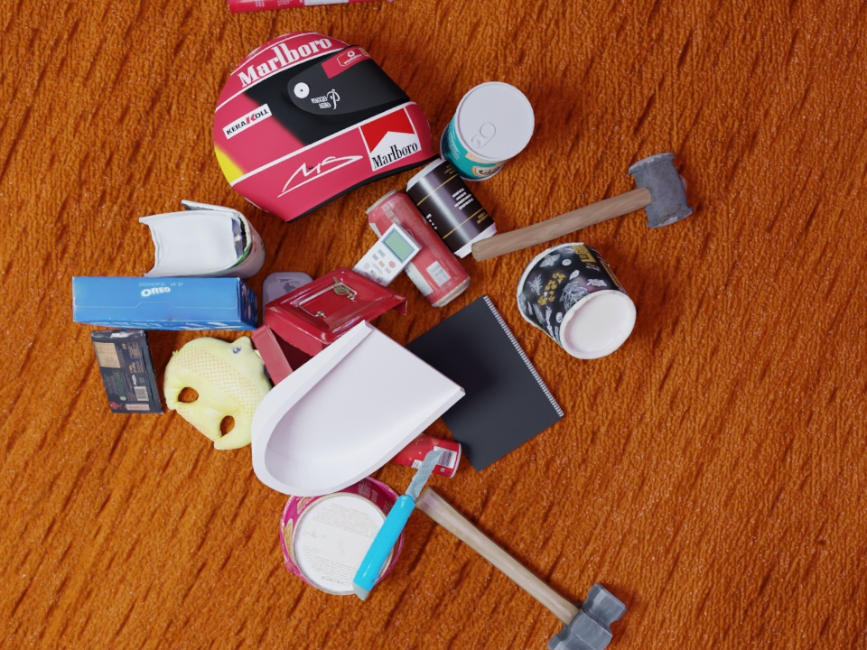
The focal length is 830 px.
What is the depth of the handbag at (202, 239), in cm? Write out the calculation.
Opposite edges: (152, 238), (262, 240)
Actual size: about 14.4 cm
Size in the image = sqrt((262 - 152)^2 + (240 - 238)^2) = 110 px
Distance from the camera = focal length * actual size / size in the image = 830 * 14.4 / 110 = 108.7 cm
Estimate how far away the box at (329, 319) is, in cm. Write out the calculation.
Opposite edges: (267, 371), (403, 296)
Actual size: about 20.7 cm
Size in the image = sqrt((403 - 267)^2 + (371 - 296)^2) = 155 px
Distance from the camera = focal length * actual size / size in the image = 830 * 20.7 / 155 = 110.8 cm
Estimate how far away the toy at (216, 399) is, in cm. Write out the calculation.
Opposite edges: (217, 339), (217, 449)
Actual size: about 15.3 cm
Size in the image = 449 - 339 = 110 px
Distance from the camera = focal length * actual size / size in the image = 830 * 15.3 / 110 = 115.4 cm
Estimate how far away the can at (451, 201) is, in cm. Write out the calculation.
Opposite edges: (414, 175), (471, 251)
Actual size: about 13.2 cm
Size in the image = sqrt((471 - 414)^2 + (251 - 175)^2) = 95 px
Distance from the camera = focal length * actual size / size in the image = 830 * 13.2 / 95 = 115.3 cm
